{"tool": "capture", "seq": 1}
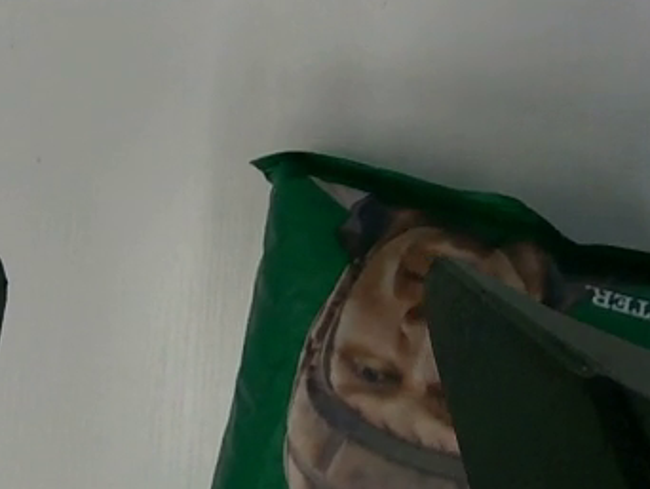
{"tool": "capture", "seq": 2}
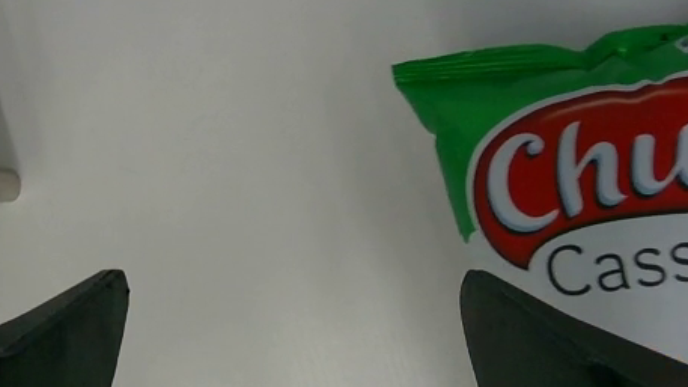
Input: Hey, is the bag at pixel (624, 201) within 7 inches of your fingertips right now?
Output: yes
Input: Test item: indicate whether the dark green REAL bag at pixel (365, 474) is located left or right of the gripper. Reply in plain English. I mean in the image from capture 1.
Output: Right for the dark green REAL bag at pixel (365, 474).
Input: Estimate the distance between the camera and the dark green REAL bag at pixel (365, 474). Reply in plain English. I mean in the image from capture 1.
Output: Roughly 8.5 inches from the viewpoint.
